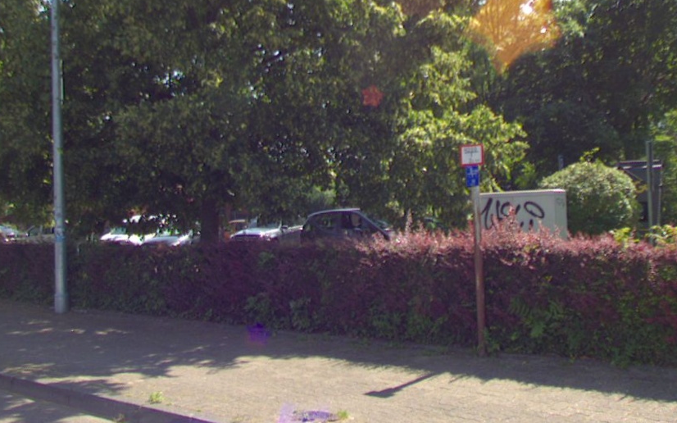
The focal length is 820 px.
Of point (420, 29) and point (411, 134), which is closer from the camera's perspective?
point (420, 29)

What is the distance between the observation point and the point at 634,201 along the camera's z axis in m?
13.9

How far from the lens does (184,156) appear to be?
10.8 metres

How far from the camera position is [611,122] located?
20.6 m

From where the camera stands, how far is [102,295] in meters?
12.0

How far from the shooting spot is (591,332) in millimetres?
7480

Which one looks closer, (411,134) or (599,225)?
(411,134)

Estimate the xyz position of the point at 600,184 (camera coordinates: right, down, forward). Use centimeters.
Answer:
(432, -43, 1372)

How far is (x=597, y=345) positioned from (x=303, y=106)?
4795mm

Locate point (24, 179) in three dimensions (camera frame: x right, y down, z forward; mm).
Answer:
(-5400, -538, 13840)

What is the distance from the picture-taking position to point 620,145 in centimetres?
1893

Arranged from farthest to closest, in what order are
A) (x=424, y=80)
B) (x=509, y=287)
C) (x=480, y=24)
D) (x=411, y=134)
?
(x=424, y=80)
(x=411, y=134)
(x=480, y=24)
(x=509, y=287)

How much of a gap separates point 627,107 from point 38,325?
14.8 meters

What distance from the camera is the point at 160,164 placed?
38.5 ft

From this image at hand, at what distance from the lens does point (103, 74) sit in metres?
12.7

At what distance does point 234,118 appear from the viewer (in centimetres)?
1124

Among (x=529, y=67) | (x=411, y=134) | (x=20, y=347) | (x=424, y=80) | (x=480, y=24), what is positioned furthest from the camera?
(x=529, y=67)

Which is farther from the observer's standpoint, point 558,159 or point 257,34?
point 558,159

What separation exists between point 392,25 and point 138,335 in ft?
16.5

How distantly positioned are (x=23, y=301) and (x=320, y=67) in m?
6.53

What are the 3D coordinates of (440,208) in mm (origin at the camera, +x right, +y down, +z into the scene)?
(1465, -44, 11896)

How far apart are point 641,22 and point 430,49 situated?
12.9 m

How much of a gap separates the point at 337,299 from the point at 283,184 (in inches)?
85.2
